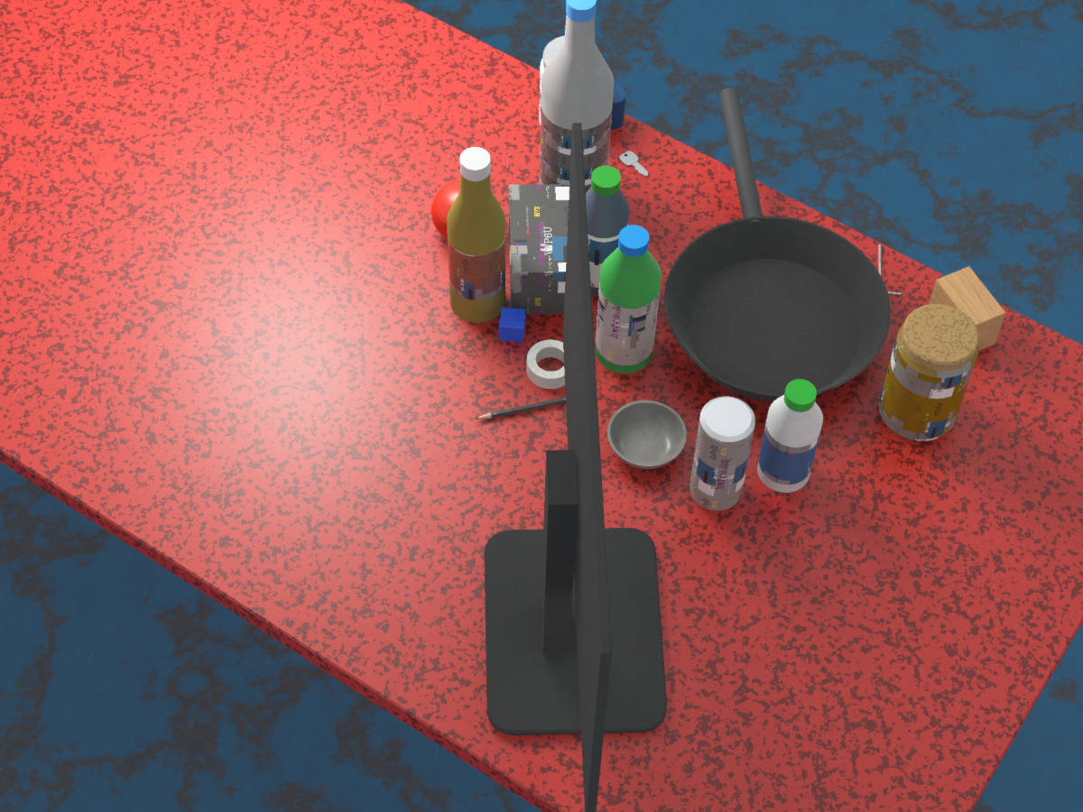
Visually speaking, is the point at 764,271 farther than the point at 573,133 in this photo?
Yes

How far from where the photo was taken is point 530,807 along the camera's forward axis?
264.9 cm

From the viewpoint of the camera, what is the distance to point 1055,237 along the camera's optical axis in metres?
3.225

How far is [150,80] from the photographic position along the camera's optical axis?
90.42 inches

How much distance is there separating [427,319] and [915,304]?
1.740ft

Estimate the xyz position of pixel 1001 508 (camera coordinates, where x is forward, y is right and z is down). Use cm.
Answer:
(198.4, 46.6, 10.4)

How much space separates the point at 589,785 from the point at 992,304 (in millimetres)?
769

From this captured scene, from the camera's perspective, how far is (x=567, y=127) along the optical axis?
6.764 ft

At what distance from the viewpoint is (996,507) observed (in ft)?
6.510

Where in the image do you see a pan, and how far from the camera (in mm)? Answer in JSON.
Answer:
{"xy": [773, 295], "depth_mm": 2127}

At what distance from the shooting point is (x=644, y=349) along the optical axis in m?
2.046

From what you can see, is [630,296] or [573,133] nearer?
[573,133]

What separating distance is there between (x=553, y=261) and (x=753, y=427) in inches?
12.44

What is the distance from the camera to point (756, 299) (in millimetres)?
2124

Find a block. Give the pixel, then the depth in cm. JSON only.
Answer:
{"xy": [972, 302], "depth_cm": 206.1}

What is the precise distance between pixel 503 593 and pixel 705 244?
470mm

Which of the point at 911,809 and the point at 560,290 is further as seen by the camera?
the point at 560,290

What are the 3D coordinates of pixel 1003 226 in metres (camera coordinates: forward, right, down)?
(3.237, 0.763, -0.298)

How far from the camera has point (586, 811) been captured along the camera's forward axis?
162.8 centimetres
